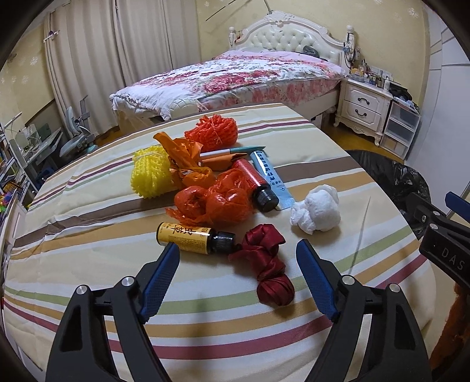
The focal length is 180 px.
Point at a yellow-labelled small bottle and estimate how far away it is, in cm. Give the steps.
Pixel: (188, 236)
Edges: (193, 252), (197, 226)
Size in pixels = √((197 − 193)² + (252 − 226)²) = 26 px
Real size ≈ 2.3 cm
Depth = focal length × real size ÷ size in pixels = 180 × 2.3 ÷ 26 = 15.9 cm
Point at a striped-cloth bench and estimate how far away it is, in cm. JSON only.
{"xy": [88, 212], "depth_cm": 20.8}
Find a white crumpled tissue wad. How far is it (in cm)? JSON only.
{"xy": [317, 213], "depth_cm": 14.2}
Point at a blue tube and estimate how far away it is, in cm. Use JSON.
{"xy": [269, 173], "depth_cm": 20.8}
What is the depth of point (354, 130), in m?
1.463
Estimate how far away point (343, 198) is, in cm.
18.4
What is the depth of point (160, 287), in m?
0.078
